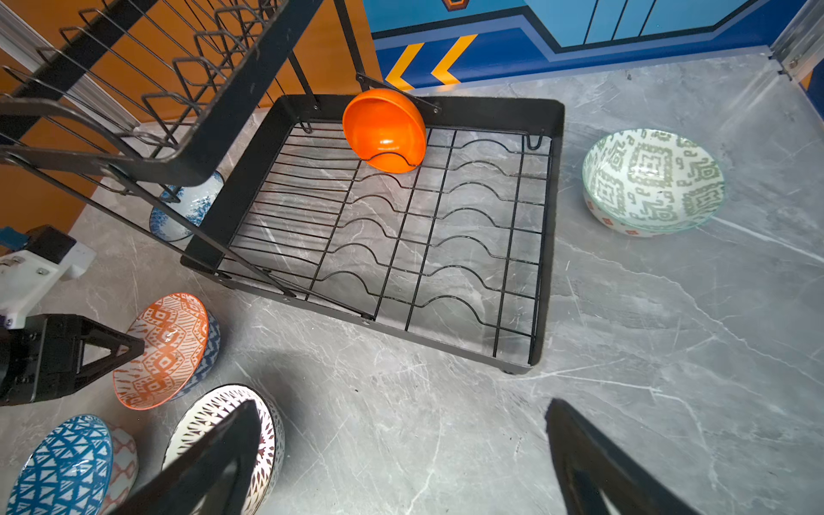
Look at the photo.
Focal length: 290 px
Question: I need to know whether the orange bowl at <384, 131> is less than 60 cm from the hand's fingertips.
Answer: yes

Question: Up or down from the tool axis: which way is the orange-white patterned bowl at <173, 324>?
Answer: down

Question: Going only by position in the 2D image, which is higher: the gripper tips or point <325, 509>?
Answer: the gripper tips

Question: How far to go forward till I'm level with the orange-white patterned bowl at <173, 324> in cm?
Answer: 22.7

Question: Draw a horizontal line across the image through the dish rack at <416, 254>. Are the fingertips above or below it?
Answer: below

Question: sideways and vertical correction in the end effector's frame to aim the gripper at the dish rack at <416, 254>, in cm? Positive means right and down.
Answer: (2.2, 7.9)

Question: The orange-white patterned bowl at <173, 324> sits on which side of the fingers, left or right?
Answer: left

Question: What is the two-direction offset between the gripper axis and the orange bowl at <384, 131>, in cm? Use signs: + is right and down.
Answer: (-1.9, -4.6)

